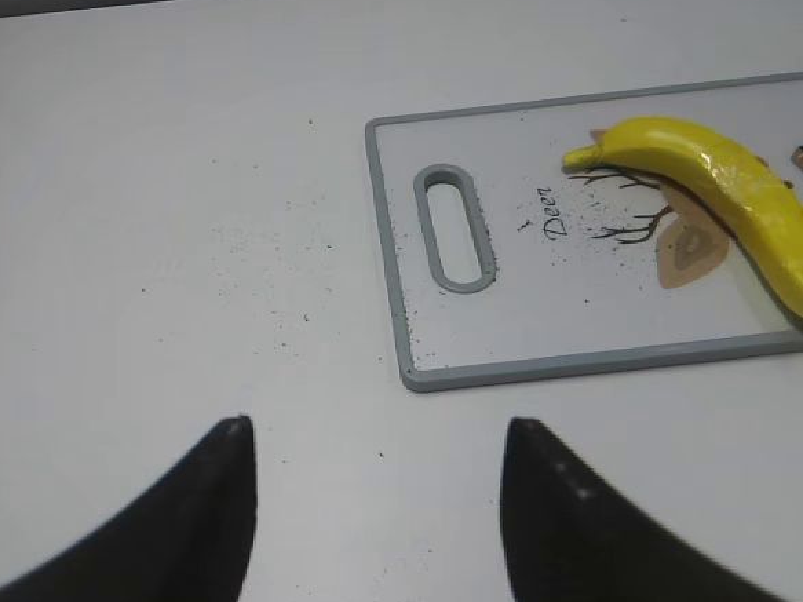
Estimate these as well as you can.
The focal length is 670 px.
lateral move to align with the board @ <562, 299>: 110 millimeters right
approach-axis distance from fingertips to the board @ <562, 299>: 264 millimeters
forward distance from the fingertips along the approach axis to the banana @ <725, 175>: 302 millimeters
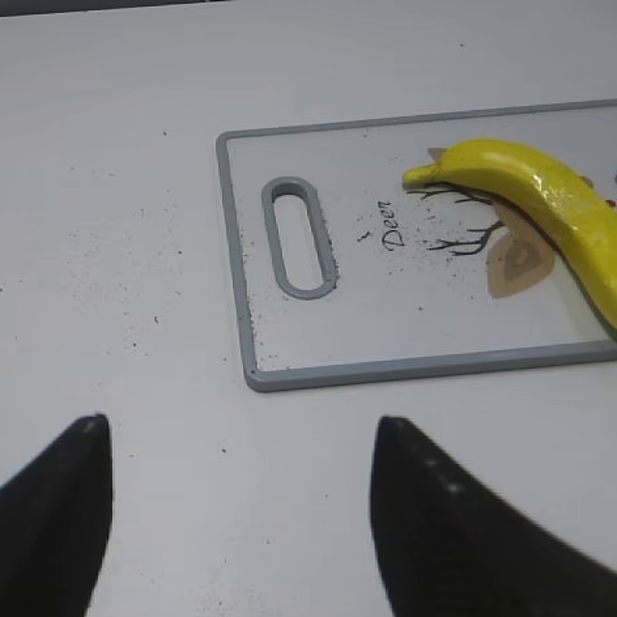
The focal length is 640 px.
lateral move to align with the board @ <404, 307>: 103 millimeters right
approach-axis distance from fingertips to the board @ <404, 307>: 265 millimeters
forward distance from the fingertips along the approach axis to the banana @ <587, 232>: 278 millimeters
